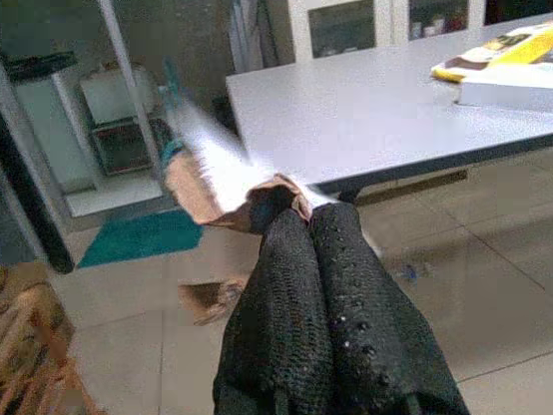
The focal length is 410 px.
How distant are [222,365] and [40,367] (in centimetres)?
105.4

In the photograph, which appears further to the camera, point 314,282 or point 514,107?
point 514,107

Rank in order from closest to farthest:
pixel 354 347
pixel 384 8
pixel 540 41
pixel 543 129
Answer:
pixel 354 347, pixel 543 129, pixel 540 41, pixel 384 8

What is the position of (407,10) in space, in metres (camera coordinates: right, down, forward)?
(0.457, -0.689, 1.394)

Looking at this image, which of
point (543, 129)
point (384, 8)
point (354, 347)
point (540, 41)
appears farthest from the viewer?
point (384, 8)

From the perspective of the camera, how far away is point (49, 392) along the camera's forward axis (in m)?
0.807

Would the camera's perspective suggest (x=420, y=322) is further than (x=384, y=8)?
No

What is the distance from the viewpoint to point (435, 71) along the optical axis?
688 millimetres

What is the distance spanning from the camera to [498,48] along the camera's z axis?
0.648m

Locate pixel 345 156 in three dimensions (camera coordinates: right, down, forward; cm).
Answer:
(8.3, -6.2, 48.5)

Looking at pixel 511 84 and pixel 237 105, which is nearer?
pixel 511 84

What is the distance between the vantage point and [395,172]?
0.451 meters

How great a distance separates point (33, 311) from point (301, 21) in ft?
3.693

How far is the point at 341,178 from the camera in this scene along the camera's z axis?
442mm

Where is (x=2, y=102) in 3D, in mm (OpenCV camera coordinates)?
(-1045, -403, 1534)

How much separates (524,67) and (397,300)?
2.120 feet

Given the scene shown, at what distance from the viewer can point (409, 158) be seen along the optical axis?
1.490ft

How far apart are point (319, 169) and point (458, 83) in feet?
1.140

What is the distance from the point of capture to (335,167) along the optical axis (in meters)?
0.465

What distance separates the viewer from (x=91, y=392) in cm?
108.9

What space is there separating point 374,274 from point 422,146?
44.6 cm

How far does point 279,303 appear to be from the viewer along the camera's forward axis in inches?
2.48

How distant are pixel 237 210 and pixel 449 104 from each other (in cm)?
56.3
